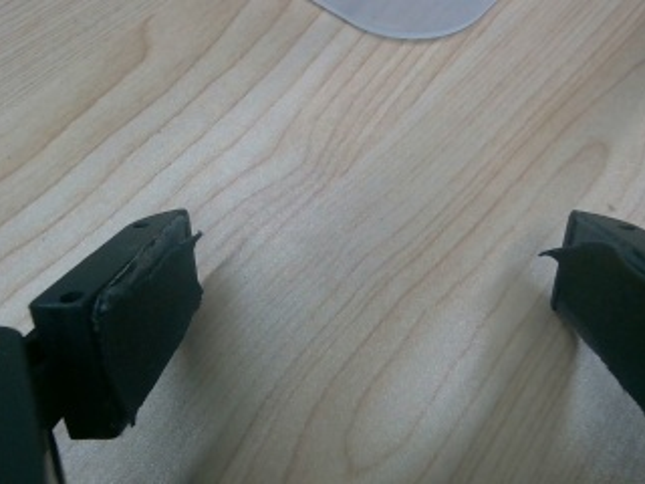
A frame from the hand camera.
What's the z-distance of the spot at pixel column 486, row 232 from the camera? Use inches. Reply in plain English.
The distance between the lens and the spot at pixel column 486, row 232 is 4.1 inches.
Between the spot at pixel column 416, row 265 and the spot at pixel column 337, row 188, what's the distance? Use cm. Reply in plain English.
In the real scene, the spot at pixel column 416, row 265 and the spot at pixel column 337, row 188 are separated by 2.8 centimeters, point to point.
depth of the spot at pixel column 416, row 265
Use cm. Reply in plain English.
The distance between the lens and the spot at pixel column 416, row 265 is 10.3 centimeters.
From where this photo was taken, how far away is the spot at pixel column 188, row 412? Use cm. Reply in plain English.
The distance between the lens and the spot at pixel column 188, row 412 is 9.1 centimeters.
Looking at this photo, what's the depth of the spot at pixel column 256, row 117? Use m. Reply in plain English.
From where the picture was taken, the spot at pixel column 256, row 117 is about 0.123 meters away.
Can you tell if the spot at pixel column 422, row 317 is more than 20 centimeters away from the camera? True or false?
False.
